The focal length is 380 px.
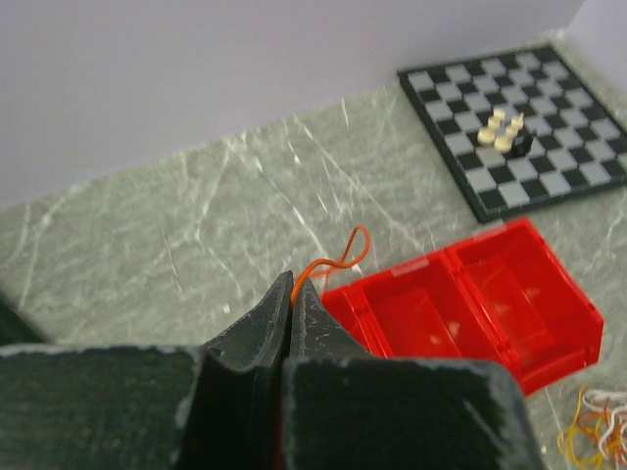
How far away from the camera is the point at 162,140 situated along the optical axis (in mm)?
572

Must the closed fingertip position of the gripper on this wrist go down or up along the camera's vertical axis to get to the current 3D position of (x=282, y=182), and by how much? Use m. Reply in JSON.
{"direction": "up", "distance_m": 0.100}

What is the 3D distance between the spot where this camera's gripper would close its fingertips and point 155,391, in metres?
0.118

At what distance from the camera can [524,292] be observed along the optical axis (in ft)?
1.648

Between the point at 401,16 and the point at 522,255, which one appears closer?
the point at 522,255

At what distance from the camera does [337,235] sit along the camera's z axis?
537 millimetres

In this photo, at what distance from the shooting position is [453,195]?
0.574m

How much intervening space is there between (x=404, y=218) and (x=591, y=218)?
28.1 cm

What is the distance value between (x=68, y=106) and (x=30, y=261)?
21.2 cm

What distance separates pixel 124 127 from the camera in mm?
528

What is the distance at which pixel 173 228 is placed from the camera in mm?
535

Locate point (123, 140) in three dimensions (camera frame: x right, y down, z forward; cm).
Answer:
(-26.9, -13.9, 54.5)

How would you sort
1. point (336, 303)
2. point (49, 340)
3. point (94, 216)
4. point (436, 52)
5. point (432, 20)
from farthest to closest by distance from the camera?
point (436, 52) > point (432, 20) > point (94, 216) > point (49, 340) > point (336, 303)

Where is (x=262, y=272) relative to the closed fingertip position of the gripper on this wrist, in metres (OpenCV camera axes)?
(-0.060, 0.029, 0.360)

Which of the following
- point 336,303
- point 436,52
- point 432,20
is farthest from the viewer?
point 436,52

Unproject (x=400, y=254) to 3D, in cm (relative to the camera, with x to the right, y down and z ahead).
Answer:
(12.1, 2.3, 52.7)

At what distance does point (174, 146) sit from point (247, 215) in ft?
0.550

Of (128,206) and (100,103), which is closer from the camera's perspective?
(100,103)

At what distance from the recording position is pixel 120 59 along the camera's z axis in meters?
0.453

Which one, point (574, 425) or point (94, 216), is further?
point (94, 216)

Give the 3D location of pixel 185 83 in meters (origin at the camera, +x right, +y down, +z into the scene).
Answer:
(-0.170, -0.207, 0.514)

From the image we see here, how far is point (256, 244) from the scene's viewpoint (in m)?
0.528

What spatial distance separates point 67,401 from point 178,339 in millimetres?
471

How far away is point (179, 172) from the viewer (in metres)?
0.580

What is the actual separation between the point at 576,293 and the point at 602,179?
25.2 cm

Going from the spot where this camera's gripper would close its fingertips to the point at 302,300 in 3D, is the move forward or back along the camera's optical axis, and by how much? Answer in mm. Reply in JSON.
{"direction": "back", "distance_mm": 37}

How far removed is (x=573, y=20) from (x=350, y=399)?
99.4cm
